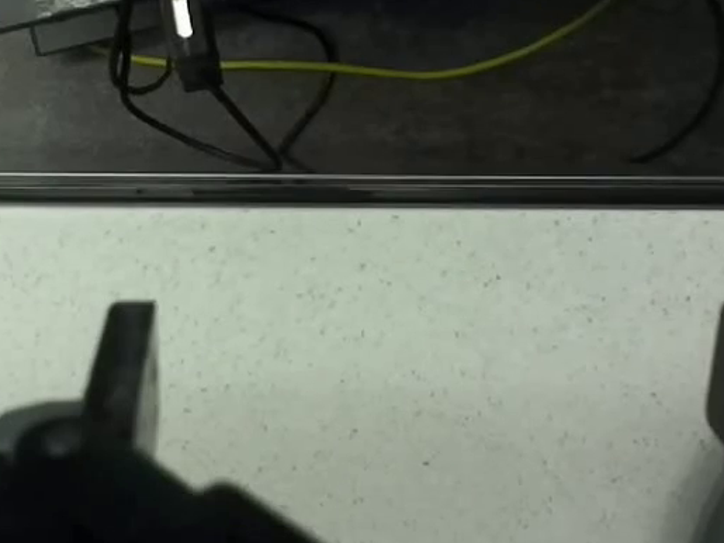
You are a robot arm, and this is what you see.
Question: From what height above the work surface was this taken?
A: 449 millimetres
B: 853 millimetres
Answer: A: 449 millimetres

